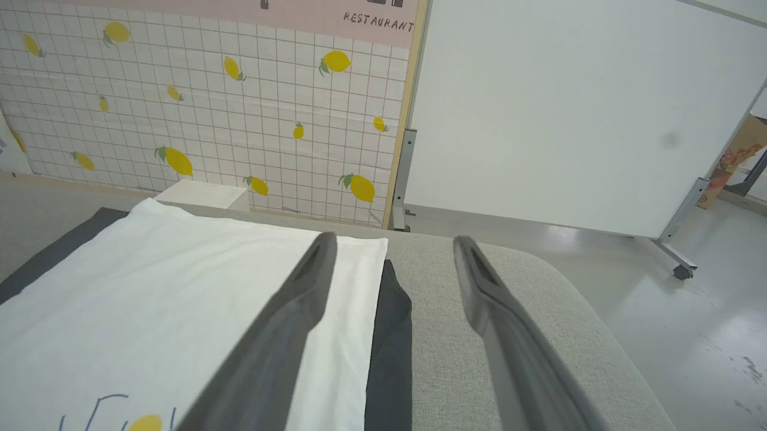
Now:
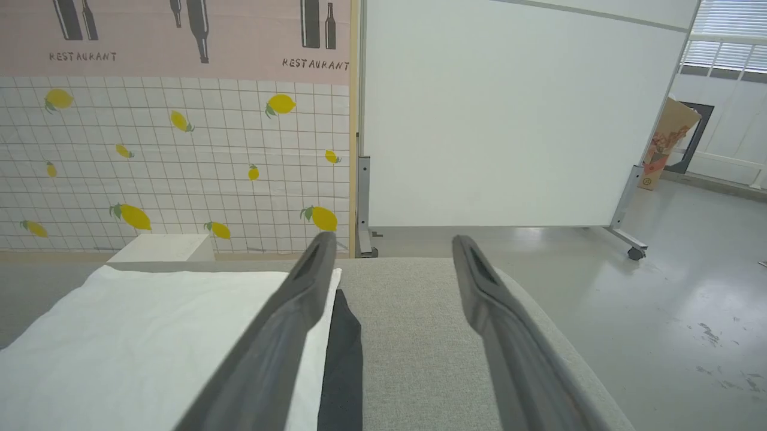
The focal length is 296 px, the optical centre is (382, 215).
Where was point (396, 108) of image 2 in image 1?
[453, 81]
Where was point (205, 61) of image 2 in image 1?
[264, 6]
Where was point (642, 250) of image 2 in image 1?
[690, 270]
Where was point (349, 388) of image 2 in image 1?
[397, 365]
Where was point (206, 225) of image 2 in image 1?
[246, 179]
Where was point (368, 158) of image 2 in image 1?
[414, 131]
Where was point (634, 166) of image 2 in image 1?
[699, 179]
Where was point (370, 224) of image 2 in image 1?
[405, 201]
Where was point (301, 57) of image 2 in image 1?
[364, 13]
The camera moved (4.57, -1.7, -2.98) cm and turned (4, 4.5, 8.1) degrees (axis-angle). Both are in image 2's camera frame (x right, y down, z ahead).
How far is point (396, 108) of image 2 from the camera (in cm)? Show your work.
In image 1: (453, 81)
Lens distortion: small
With the camera's turn undone = (453, 81) rotated by (-4, -4.5, -8.1) degrees = (410, 100)
Parallax in x = 410 - 396 = 14 px
Pixels from centre = 410 - 382 = 28 px
Depth = (focal length · move right - pixels from centre · move ahead) / parallax = (296 · 4.57 - 28 · (-2.98)) / 14 = (1352.72 - (-83.44)) / 14 = 1436.16 / 14 = 102.6 cm
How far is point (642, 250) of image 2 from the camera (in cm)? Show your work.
In image 1: (690, 270)
Lens distortion: too large to triangulate
Estimated depth ≈ 115.2 cm
